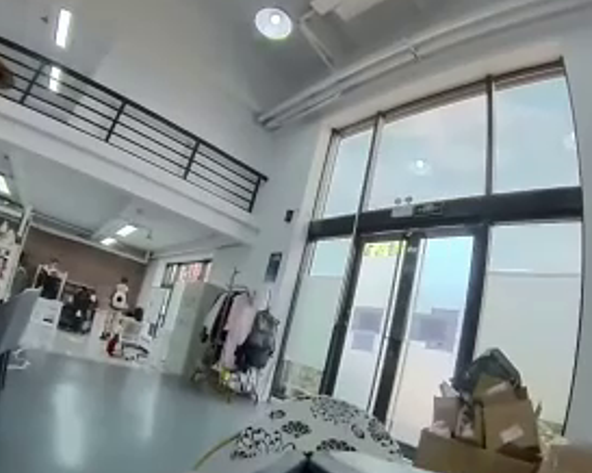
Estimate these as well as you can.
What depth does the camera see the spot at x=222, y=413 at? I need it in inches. The camera is 119.2 inches from the spot at x=222, y=413.
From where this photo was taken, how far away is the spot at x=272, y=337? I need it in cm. The camera is 371.5 centimetres from the spot at x=272, y=337.
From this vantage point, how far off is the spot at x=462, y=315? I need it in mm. The camera is 2905 millimetres from the spot at x=462, y=315.
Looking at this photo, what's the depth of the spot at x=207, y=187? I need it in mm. Estimated at 5241 millimetres.
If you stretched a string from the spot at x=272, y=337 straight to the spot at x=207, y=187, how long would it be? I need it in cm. About 276.0 centimetres, straight-line.
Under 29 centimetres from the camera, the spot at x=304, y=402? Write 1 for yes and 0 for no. 0
